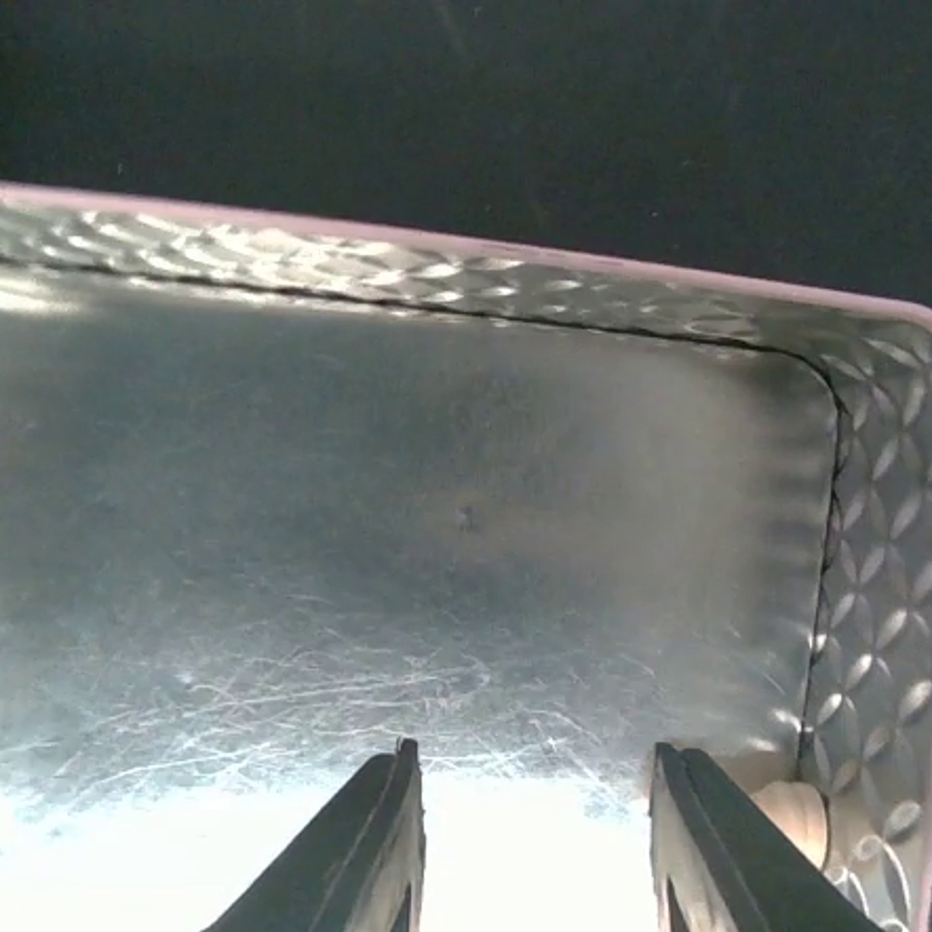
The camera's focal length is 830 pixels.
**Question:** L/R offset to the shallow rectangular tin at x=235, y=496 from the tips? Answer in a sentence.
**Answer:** It comes to 0.054 m left.

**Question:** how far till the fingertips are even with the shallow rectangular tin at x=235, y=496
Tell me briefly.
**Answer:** About 0.061 m, forward only.

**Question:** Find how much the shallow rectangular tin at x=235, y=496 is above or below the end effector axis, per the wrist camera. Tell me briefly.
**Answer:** Looks like 0.009 m up.

